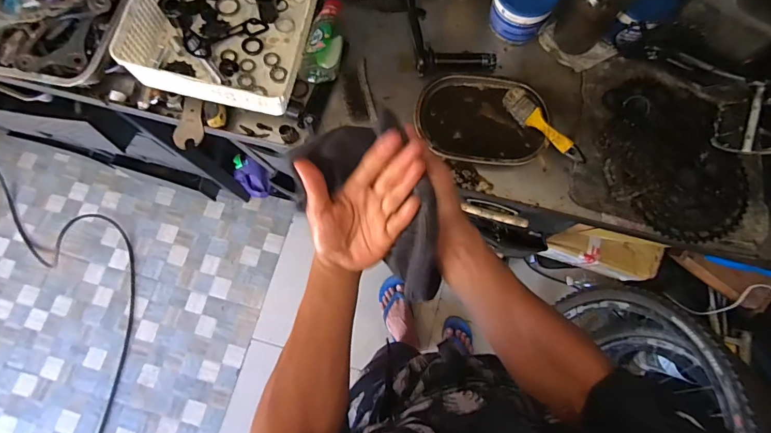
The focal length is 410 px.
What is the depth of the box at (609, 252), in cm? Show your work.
Opposite edges: (546, 239), (660, 267)
Real size ≈ 29.9 cm
Size in the image = √((660 − 546)² + (267 − 239)²) = 117 px
Distance = focal length × real size ÷ size in the image = 410 × 29.9 ÷ 117 = 104.8 cm
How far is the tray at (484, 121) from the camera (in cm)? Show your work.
Opposite edges: (414, 114), (547, 114)
Real size ≈ 22.2 cm
Size in the image = 547 − 414 = 133 px
Distance = focal length × real size ÷ size in the image = 410 × 22.2 ÷ 133 = 68.4 cm
